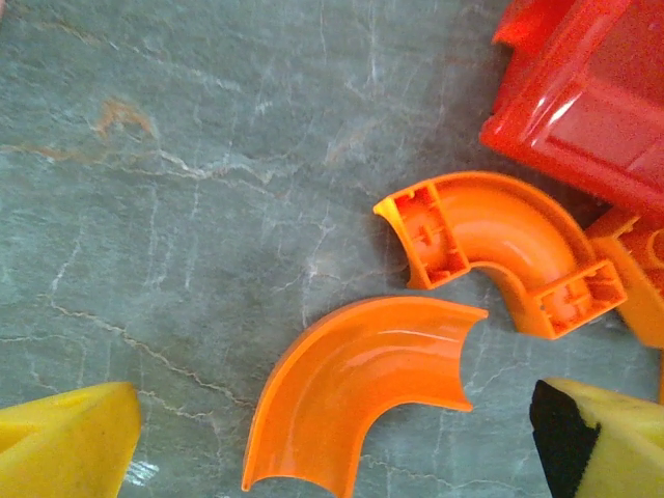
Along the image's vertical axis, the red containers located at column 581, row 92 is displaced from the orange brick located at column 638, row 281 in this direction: up.
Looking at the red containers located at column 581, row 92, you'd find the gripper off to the left in this shot.
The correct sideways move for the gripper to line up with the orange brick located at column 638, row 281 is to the right.
